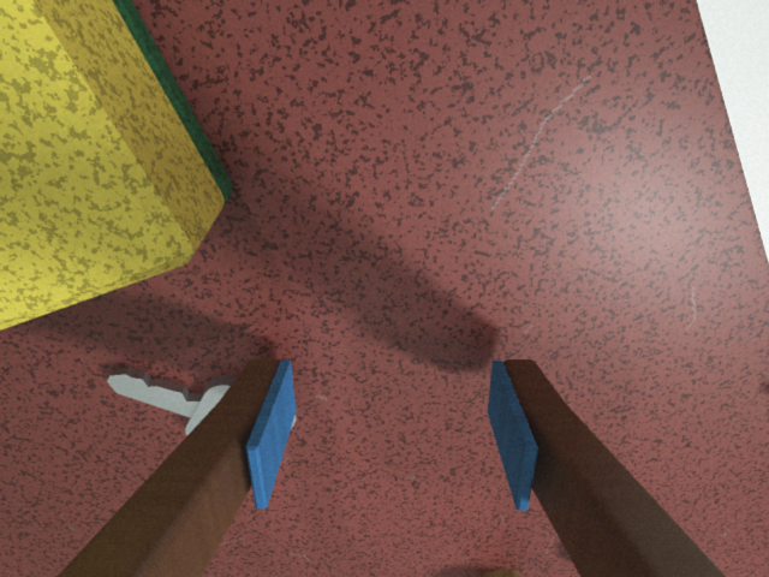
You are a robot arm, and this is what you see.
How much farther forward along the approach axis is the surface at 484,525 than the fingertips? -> 2.2 centimeters in the pointing direction.
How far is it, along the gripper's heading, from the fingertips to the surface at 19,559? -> About 1.0 centimeters along the axis.
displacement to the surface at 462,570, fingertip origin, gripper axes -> Shift 2.8 centimeters right, 10.3 centimeters down and 2.6 centimeters forward.
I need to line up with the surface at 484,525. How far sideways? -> Estimate: 3.3 centimeters right.
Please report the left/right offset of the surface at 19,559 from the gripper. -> That's 12.4 centimeters left.
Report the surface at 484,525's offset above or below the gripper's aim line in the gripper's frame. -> You need 7.4 centimeters down.
